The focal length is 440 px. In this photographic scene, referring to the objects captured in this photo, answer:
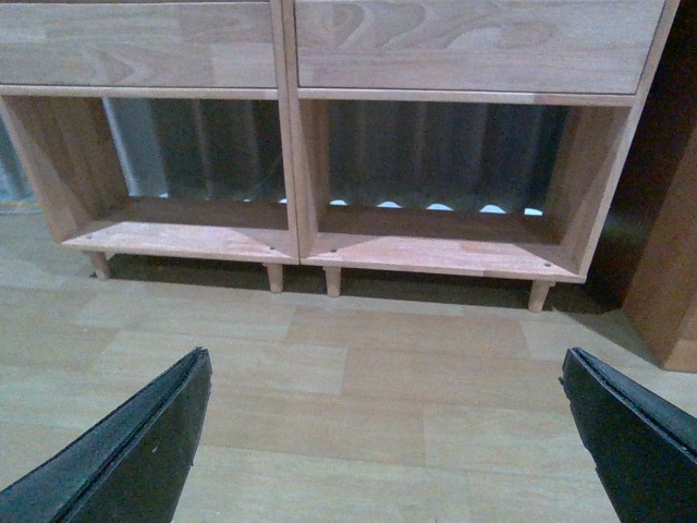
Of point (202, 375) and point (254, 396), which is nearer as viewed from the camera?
point (202, 375)

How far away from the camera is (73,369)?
0.828m

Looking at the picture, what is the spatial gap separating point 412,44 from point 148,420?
29.41 inches

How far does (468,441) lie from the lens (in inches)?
27.68

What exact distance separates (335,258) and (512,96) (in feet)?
1.577

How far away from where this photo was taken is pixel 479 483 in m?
0.644

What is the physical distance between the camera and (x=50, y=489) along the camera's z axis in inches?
2.40

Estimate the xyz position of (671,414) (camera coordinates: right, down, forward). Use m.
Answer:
(0.057, 0.026, 0.076)

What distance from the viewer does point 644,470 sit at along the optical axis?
0.254ft

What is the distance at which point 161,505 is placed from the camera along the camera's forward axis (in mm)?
81

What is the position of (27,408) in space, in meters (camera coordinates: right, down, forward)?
(-0.565, 0.250, 0.757)

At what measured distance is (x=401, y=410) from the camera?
0.758 m

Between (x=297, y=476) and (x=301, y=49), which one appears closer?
(x=297, y=476)

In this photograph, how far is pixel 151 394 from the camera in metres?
0.081

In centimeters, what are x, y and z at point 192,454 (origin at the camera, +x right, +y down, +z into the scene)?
(-3.3, 4.0, 9.2)

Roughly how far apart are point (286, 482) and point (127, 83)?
0.750m

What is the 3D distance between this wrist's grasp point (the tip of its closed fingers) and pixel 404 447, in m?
0.659

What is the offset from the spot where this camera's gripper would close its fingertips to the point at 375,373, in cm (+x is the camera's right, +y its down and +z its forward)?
(4.4, 18.2, 72.7)

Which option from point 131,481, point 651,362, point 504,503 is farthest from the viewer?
point 651,362

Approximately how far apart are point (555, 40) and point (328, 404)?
0.702m

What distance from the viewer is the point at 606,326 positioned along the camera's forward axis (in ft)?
2.999

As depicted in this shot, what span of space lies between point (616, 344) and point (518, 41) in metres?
0.614

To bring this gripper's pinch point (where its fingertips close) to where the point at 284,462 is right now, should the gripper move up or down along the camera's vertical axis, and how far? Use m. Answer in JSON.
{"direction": "down", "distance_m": 0.284}

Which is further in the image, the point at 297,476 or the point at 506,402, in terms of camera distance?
the point at 506,402

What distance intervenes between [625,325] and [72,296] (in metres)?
1.236

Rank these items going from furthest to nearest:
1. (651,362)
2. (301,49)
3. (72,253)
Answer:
(72,253) > (651,362) > (301,49)

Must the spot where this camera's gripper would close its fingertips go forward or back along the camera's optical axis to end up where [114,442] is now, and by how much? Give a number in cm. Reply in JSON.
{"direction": "back", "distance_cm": 3.1}
